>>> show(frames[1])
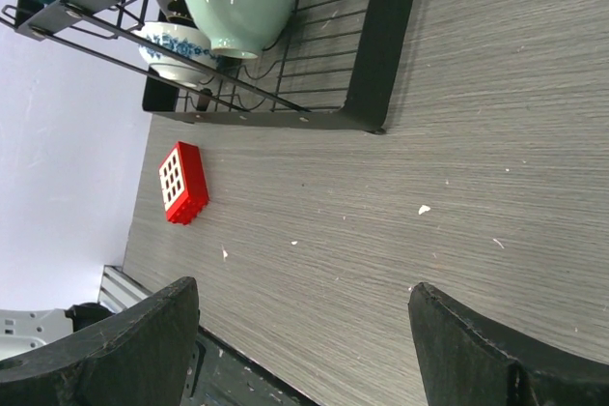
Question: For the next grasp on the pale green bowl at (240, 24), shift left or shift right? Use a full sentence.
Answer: Measured against the claw, the pale green bowl at (240, 24) lies left.

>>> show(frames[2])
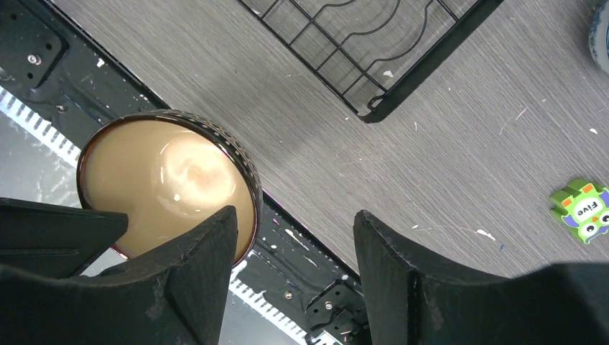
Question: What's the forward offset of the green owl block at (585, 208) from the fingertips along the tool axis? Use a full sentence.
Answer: Counting only the direction the gripper points, the green owl block at (585, 208) is ahead of the jaw tips by 4.4 in.

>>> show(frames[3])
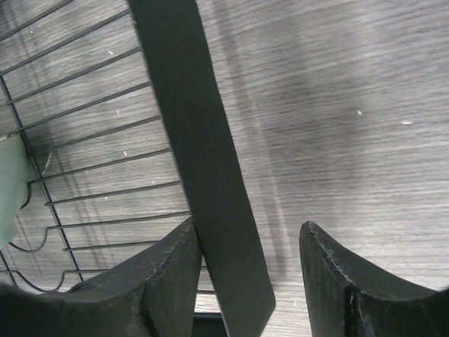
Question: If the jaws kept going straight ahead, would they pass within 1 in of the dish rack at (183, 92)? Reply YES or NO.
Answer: NO

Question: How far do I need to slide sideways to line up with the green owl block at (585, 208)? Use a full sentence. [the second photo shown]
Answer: The side offset from the fingertips to the green owl block at (585, 208) works out to 12.8 in right.

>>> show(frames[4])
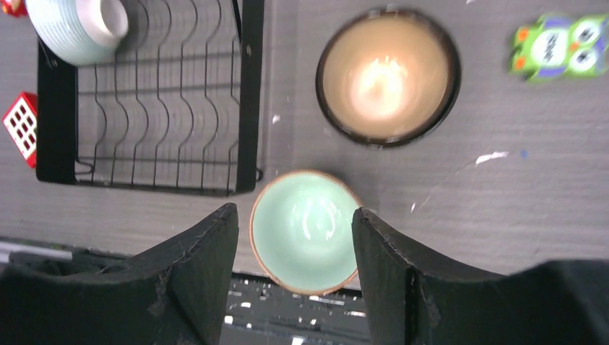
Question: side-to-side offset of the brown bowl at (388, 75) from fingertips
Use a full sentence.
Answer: The off-center distance of the brown bowl at (388, 75) from the gripper centerline is 3.6 in right.

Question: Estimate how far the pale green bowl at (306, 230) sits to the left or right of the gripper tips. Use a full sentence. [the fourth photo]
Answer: The lateral shift required before the jaws line up with the pale green bowl at (306, 230) is 0.4 in right.

